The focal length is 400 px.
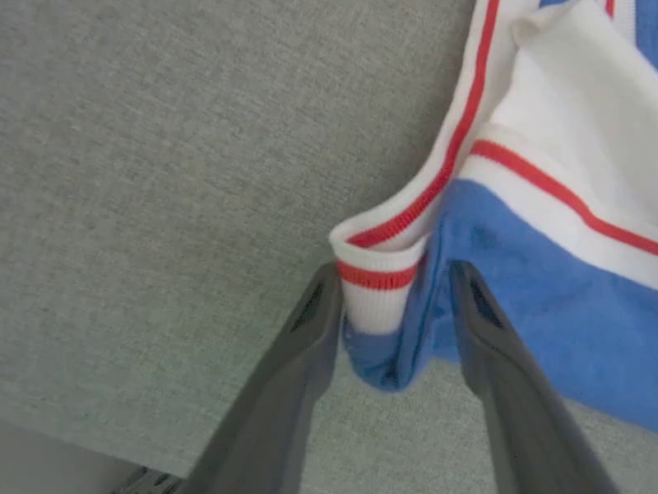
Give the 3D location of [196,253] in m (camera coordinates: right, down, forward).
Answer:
(-0.038, 0.002, 0.123)

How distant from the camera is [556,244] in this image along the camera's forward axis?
0.11 metres

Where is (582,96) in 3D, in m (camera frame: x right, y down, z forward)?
(0.080, -0.048, 0.117)

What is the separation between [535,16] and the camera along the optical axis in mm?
120

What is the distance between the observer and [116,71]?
0.12m

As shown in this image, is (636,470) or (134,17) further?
(636,470)

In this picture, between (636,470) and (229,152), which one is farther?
(636,470)

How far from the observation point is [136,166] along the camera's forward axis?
0.392 ft

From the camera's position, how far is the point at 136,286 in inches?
4.82

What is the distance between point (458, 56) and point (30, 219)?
0.14 m

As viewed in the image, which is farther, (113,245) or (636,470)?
(636,470)

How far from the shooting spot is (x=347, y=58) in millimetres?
124

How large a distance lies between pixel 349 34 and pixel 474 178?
0.06m

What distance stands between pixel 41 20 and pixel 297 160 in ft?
0.26

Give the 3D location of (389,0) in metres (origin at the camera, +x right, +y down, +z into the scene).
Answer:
(0.019, -0.079, 0.125)

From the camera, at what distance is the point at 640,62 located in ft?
0.36

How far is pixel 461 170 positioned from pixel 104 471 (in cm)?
14.3

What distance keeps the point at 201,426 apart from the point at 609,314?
0.14 meters

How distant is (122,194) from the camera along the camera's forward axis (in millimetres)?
120

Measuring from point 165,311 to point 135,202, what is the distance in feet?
0.11

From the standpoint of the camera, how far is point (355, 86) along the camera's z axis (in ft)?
0.41
